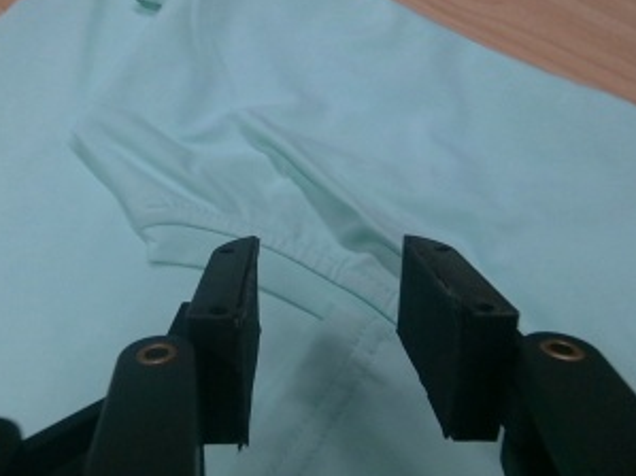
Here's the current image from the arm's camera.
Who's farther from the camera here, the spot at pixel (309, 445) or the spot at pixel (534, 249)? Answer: The spot at pixel (534, 249)
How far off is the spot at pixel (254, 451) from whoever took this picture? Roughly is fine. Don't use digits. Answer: Twelve centimetres
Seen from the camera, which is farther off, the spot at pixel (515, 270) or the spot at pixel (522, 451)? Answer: The spot at pixel (515, 270)
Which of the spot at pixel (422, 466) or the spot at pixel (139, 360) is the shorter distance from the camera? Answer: The spot at pixel (139, 360)
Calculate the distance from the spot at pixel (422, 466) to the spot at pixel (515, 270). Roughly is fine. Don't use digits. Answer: Seven centimetres
